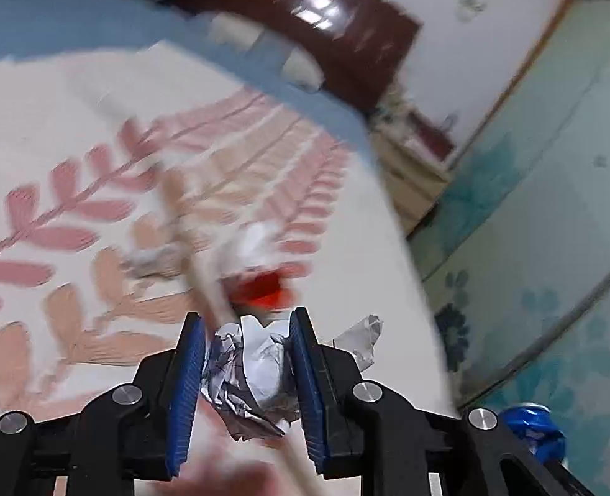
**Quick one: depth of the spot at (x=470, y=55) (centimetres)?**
192.2 cm from the camera.

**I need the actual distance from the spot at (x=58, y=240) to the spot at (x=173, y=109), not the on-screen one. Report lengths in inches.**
Straight line: 17.9 in.

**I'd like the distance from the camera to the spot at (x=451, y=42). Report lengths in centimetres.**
About 189.4 cm from the camera.

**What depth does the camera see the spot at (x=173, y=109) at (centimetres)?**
Maybe 66.9 cm.

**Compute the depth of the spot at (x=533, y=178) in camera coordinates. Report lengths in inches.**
I'd estimate 57.3 in.

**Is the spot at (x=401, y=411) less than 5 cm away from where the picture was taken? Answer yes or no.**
No

